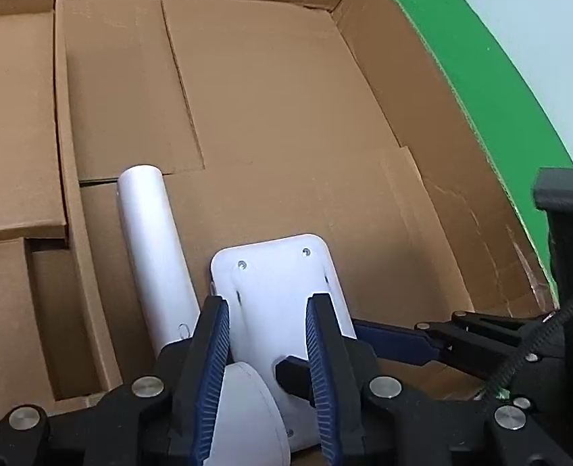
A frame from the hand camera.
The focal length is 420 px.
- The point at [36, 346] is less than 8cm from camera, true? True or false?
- false
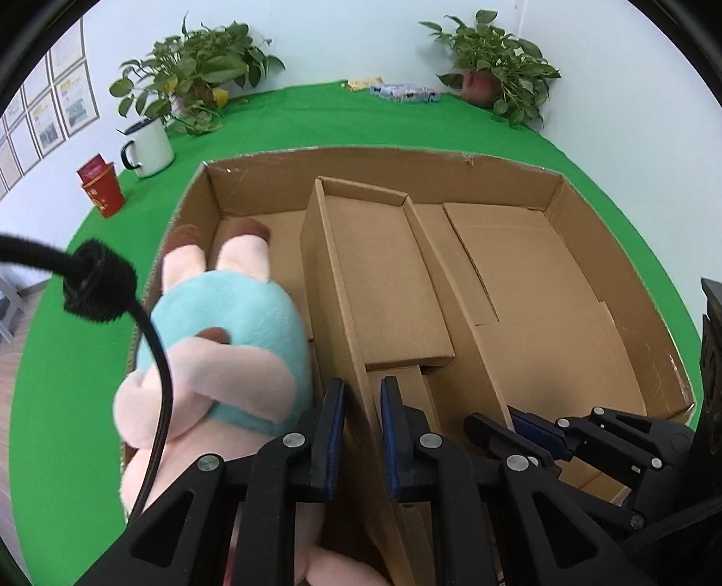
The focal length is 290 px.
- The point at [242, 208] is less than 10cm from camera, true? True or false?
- false
